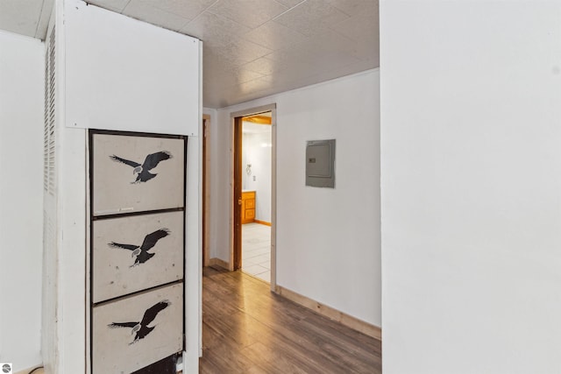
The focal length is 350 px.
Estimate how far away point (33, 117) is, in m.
2.56
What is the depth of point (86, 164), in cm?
206.4
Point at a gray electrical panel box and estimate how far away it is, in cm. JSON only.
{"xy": [320, 163], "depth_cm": 351.2}
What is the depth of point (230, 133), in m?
4.67
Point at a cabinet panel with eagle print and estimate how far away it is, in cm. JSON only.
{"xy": [137, 173], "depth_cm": 220.1}
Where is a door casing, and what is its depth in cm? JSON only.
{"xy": [238, 187], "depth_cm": 469.4}
